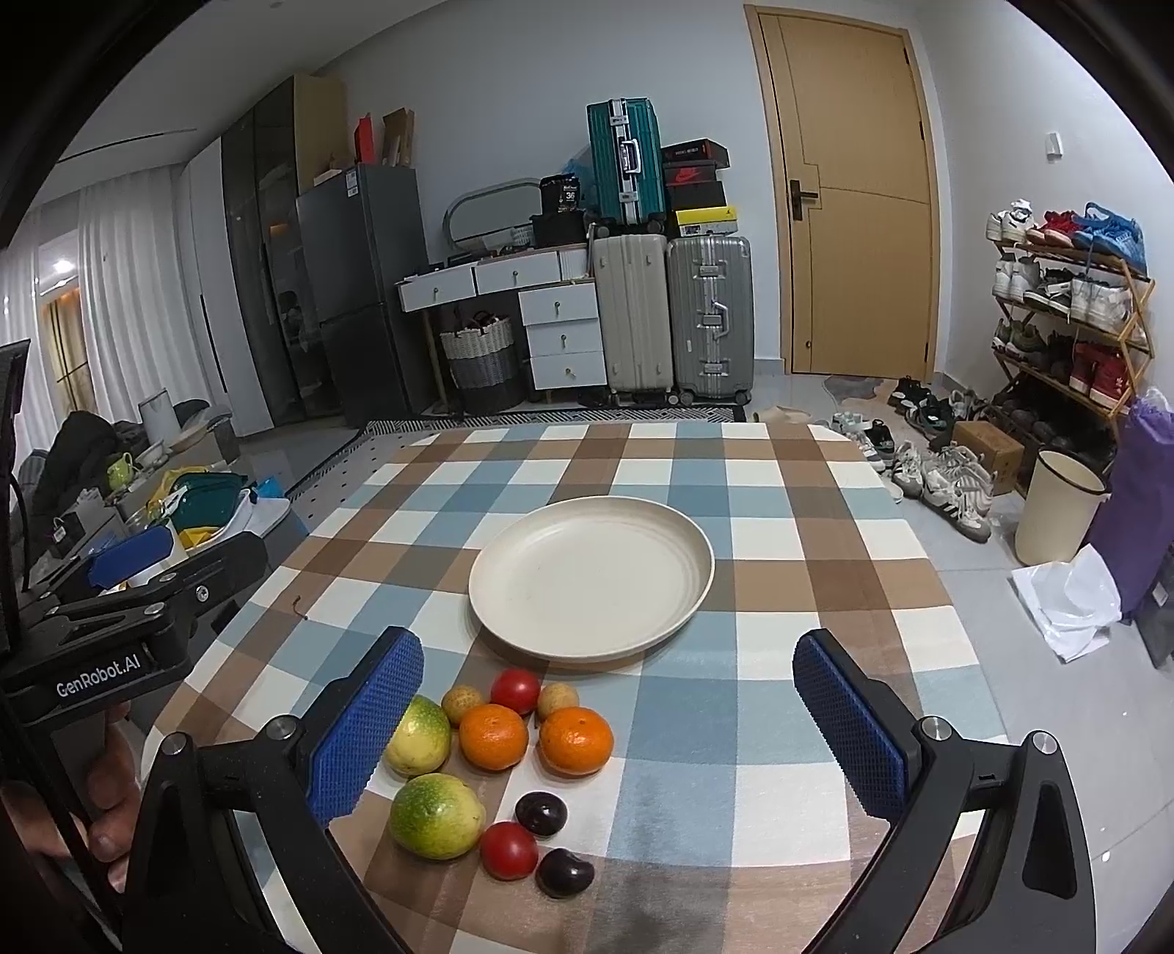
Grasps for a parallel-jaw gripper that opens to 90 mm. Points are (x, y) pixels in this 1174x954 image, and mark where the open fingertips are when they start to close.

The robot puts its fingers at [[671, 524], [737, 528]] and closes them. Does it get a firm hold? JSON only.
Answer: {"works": false, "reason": "finger_hits_object"}

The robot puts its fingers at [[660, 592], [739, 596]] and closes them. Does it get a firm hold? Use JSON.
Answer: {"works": true}

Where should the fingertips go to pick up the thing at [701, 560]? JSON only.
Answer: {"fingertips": [[669, 589], [722, 591]]}

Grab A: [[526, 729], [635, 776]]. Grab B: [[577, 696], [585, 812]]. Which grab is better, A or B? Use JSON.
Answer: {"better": "B", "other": "blocked"}

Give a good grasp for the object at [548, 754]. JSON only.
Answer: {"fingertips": [[557, 795], [602, 707]]}

